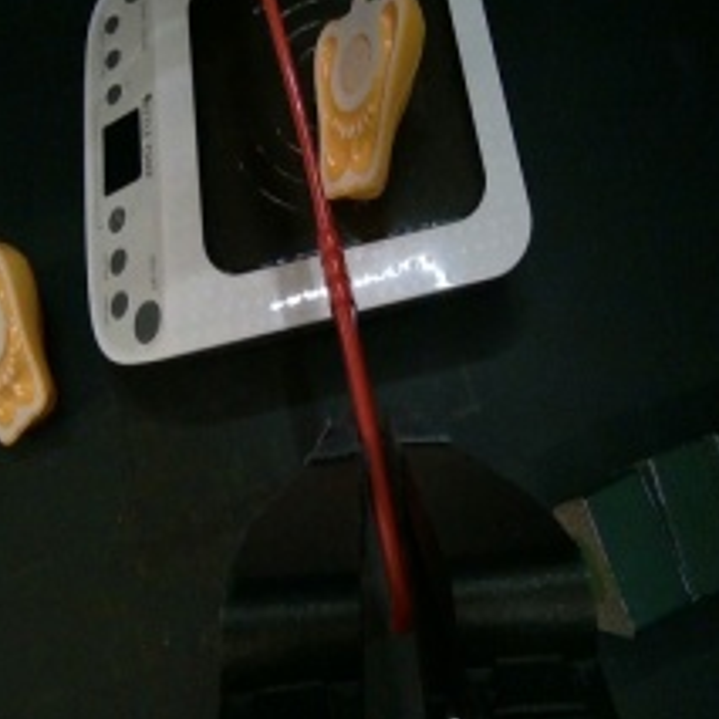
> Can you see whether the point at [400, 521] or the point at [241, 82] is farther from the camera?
The point at [241, 82]
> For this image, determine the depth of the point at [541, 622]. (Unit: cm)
7.1 centimetres
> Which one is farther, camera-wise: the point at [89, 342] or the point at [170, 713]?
The point at [89, 342]
